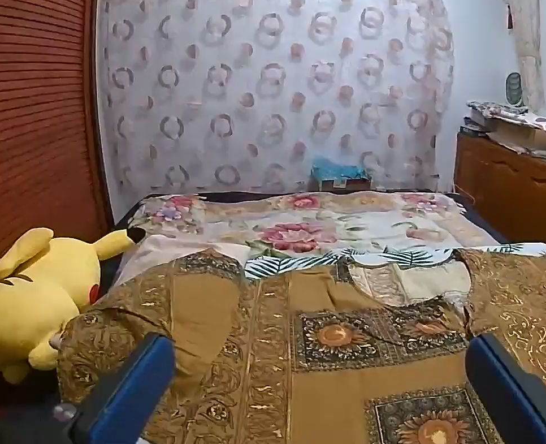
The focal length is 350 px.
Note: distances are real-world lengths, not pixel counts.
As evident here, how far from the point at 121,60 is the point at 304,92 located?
1.185 m

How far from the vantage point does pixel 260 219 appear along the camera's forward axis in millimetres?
1372

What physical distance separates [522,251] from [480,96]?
2091 millimetres

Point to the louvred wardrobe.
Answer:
(20,87)

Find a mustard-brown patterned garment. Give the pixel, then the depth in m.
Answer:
(353, 398), 0.260 m

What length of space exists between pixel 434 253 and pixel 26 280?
75.6 cm

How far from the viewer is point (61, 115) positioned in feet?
3.123

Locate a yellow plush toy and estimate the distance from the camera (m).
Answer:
(31, 296), 0.534 m

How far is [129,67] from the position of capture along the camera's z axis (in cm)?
190.3

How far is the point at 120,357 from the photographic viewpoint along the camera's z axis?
0.282 metres

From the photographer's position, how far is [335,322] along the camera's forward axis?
13.88 inches

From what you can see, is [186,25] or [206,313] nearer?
[206,313]

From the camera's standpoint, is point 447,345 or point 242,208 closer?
point 447,345

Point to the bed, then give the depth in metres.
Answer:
(381, 223), 1.293 metres

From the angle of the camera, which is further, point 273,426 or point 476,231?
point 476,231

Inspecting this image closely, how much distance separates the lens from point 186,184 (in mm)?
2193

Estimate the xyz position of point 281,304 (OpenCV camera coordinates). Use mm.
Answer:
(8, 94, 393)

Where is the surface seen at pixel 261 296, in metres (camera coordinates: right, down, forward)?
(-0.015, 0.088, 0.410)

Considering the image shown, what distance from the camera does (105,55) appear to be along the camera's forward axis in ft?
6.094

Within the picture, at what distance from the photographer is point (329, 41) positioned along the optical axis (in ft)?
6.281

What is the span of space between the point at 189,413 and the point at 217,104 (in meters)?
2.008
